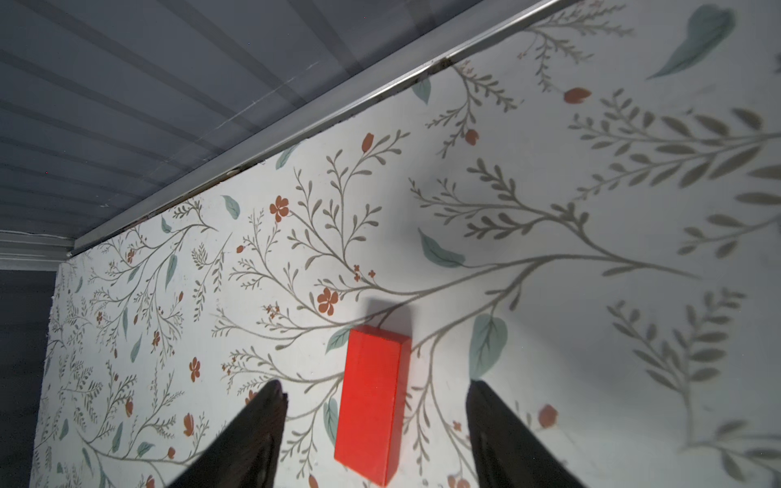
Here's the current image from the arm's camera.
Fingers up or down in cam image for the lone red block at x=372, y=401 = down
